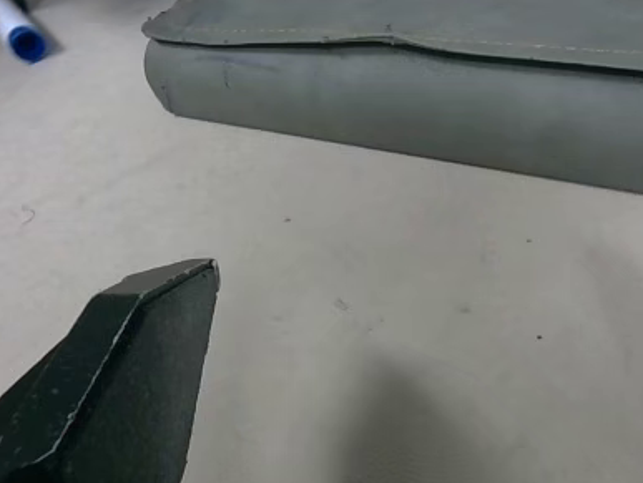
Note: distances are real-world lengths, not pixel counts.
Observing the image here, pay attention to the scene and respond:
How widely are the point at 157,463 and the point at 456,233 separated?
95mm

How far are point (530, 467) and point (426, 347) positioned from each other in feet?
0.102

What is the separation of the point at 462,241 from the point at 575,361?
0.128ft

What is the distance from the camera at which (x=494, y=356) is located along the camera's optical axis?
0.129 meters

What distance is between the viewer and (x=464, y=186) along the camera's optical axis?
0.165 metres

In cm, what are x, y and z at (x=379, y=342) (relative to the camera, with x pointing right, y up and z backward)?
(1.2, -2.1, -13.7)

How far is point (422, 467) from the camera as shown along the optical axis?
117 millimetres

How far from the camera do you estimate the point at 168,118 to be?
0.713 feet

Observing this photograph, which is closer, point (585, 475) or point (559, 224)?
point (585, 475)

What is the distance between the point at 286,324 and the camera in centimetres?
14.6

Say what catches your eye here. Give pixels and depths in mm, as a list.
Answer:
- grey case (417, 60): 157 mm

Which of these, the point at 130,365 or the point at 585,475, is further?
the point at 585,475

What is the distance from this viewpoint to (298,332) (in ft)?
0.471

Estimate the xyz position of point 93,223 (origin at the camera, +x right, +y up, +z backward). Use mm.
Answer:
(-63, 5, -186)

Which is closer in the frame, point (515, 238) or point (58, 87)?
point (515, 238)

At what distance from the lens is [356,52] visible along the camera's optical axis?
165 mm

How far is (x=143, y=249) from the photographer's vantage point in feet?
0.568

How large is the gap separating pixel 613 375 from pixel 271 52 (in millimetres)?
117
